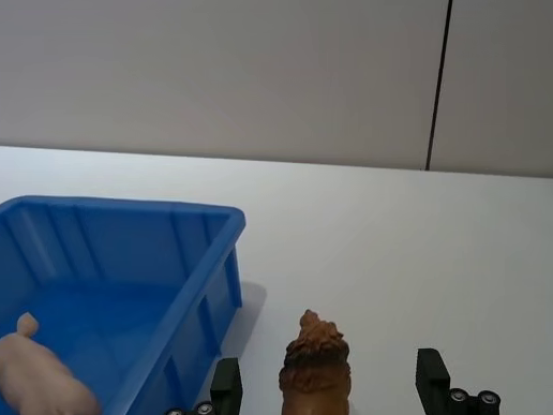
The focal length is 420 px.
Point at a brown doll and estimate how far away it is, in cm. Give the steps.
Location: (313, 400)
Edges: (279, 384), (350, 384)
Size in pixels = 350 - 279 = 71 px
Real size ≈ 3.3 cm
Distance = focal length × real size / size in pixels = 420 × 3.3 / 71 = 19.5 cm
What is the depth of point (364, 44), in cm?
44.9
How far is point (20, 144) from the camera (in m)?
0.600
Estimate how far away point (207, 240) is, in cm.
29.8
